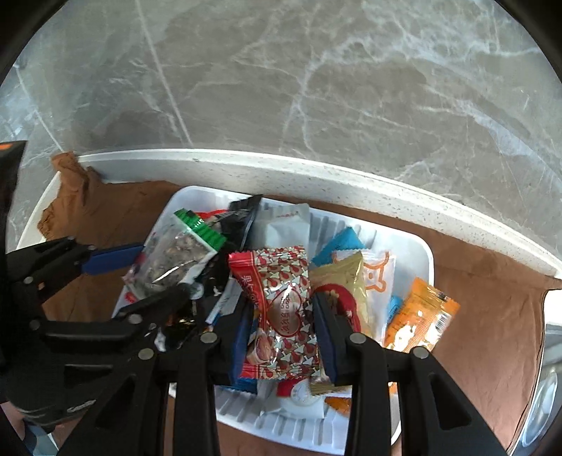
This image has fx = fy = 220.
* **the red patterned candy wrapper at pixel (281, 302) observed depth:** 10.9 centimetres
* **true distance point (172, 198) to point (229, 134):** 9.1 centimetres
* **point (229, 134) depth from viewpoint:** 17.1 centimetres
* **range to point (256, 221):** 15.7 centimetres
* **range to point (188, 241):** 14.6 centimetres
